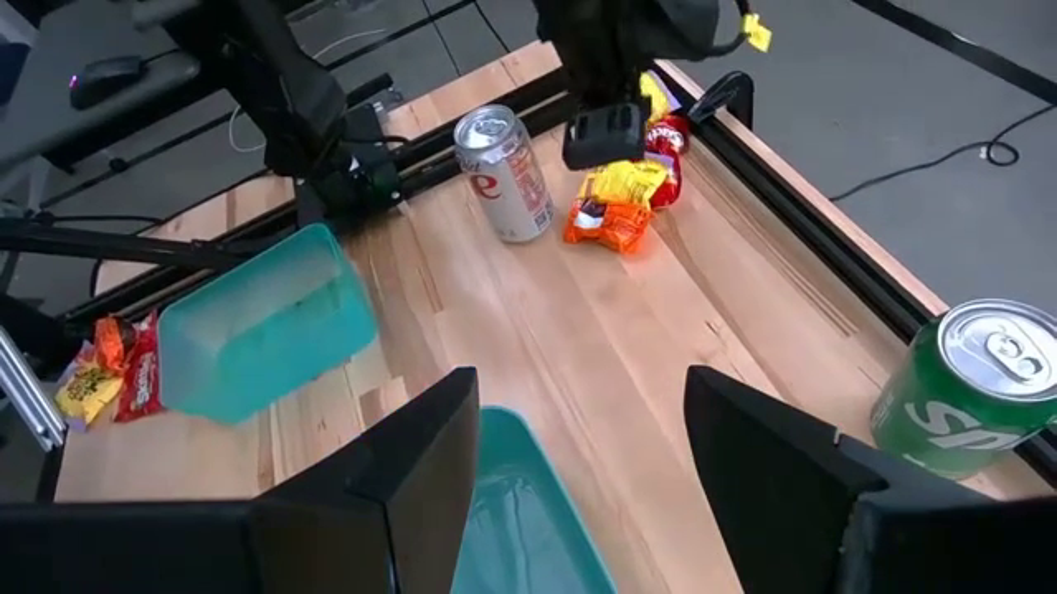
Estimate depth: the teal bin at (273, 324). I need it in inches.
Estimated at 22.1 in.
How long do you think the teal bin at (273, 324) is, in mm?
around 196 mm
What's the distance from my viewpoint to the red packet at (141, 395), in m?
0.542 m or so.
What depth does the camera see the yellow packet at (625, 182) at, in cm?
The depth is 49.9 cm.
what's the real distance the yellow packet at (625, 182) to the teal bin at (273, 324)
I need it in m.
About 0.390 m, straight-line.
